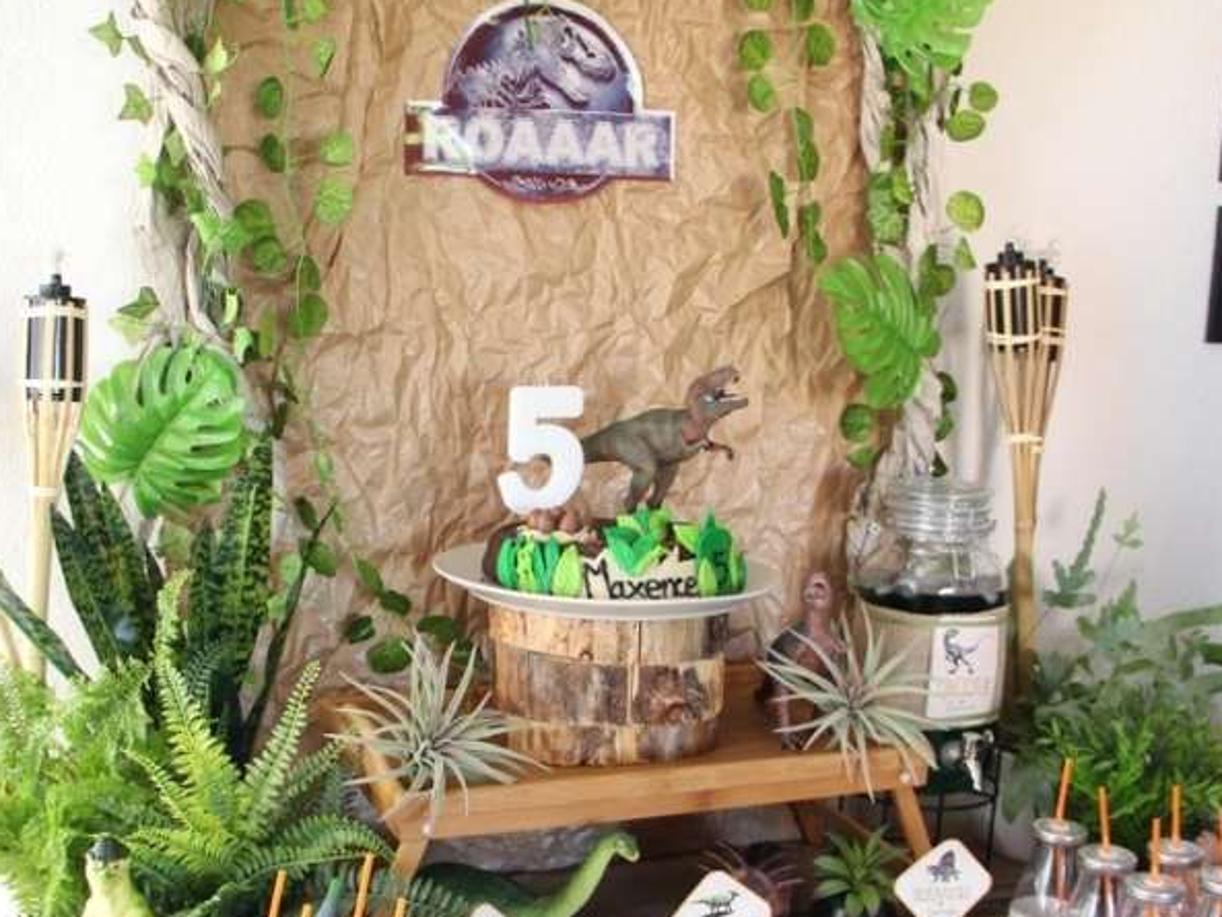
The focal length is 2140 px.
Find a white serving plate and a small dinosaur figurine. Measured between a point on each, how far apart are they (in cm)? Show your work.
White serving plate: pixel (588, 608), depth ≈ 167.6 cm
Small dinosaur figurine: pixel (510, 897), depth ≈ 176.3 cm
Offset across the image ≈ 24.7 cm
Depth offset = 176.3 − 167.6 = 8.7 cm
Distance = √(offset across the image² + depth offset²) = √(24.7² + 8.7²) = 26.2 cm
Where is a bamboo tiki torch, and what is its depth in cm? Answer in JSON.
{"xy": [1027, 413], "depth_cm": 201.8}
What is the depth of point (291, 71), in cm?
179.3
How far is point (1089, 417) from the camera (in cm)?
217.8
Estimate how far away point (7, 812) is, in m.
1.616
